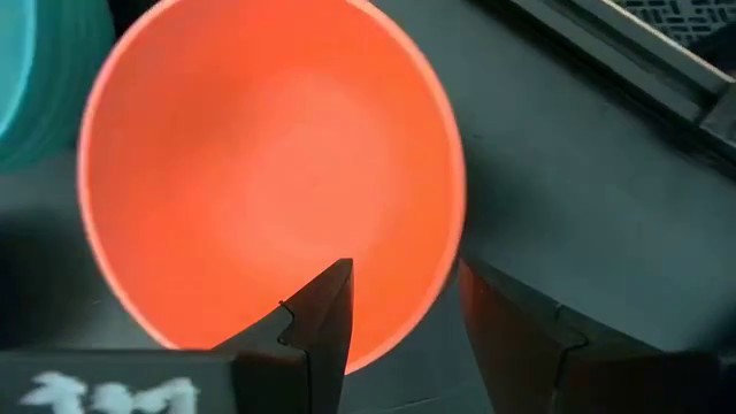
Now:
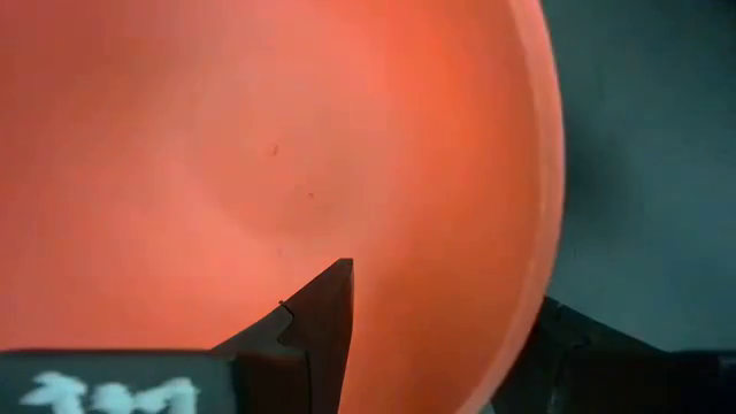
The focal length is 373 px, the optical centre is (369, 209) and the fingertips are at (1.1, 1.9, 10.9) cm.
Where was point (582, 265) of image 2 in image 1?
[522, 269]
